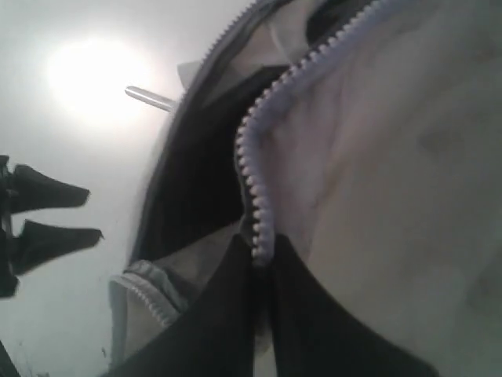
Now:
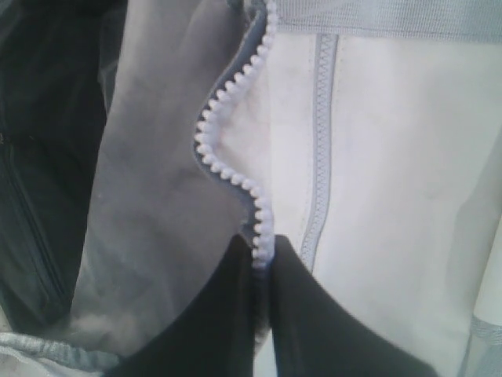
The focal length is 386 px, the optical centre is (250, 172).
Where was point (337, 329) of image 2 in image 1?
on the gripper
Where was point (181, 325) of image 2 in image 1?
on the gripper
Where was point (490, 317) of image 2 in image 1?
out of view
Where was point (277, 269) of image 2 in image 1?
on the gripper
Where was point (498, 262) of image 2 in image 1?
out of view
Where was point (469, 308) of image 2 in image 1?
out of view
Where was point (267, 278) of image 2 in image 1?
on the gripper
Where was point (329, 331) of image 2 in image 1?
on the gripper
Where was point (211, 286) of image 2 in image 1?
on the gripper
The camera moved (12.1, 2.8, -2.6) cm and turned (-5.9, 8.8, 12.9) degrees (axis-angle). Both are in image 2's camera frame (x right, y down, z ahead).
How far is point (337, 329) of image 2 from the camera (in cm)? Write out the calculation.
In image 1: it moves with the camera, so can't triangulate
Depth ≈ 6.9 cm
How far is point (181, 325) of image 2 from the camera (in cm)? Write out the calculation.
In image 1: it moves with the camera, so can't triangulate
Depth ≈ 7.3 cm
